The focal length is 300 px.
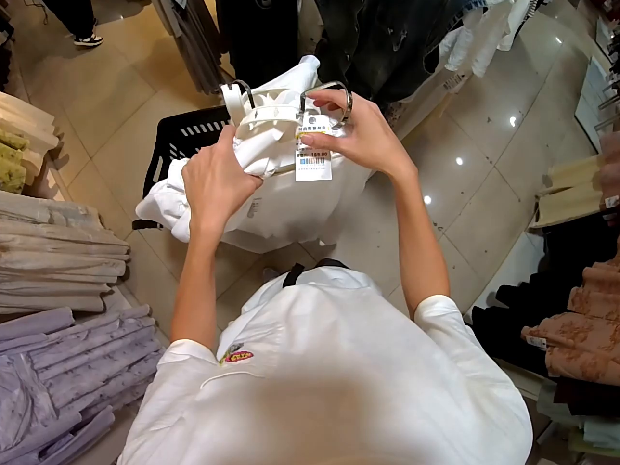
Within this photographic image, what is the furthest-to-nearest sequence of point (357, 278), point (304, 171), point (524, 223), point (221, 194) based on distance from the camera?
1. point (524, 223)
2. point (357, 278)
3. point (304, 171)
4. point (221, 194)

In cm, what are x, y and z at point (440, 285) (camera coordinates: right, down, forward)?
(18.0, 7.3, 37.6)

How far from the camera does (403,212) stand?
0.358 metres

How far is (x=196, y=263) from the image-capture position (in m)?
0.331

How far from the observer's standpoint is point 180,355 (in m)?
0.335

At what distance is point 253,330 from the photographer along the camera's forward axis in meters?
0.398

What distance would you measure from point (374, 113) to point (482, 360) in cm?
30.3

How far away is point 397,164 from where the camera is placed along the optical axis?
1.075 feet

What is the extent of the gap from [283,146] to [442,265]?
0.877 ft

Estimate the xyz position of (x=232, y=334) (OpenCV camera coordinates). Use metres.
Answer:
(-0.115, 0.155, 0.416)

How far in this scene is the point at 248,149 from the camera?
0.345 meters

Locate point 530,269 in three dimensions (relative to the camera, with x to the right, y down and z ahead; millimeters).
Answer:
(1363, 239, 1447)

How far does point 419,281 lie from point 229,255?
1071 millimetres

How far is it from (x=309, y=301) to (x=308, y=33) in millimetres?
768

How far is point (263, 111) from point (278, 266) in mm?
1133

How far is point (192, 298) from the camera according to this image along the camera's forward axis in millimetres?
347

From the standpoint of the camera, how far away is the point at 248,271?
1399mm

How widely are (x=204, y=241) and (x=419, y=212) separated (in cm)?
26.0

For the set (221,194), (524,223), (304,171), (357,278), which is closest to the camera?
(221,194)

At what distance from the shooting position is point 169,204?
36.3 centimetres

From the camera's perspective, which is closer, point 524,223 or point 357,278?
point 357,278

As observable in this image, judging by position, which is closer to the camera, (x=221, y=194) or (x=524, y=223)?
(x=221, y=194)
